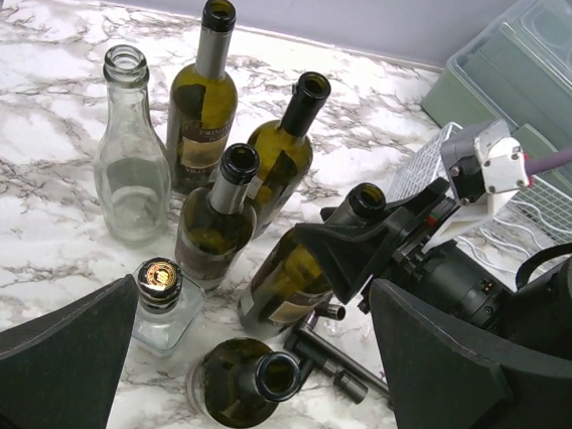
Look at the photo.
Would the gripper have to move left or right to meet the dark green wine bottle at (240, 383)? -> left
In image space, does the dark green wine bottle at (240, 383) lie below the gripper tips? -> yes
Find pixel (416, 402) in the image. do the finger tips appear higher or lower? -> higher
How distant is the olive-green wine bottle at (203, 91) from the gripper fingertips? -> around 31.3 centimeters
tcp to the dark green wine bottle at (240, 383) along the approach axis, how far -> around 2.0 centimeters
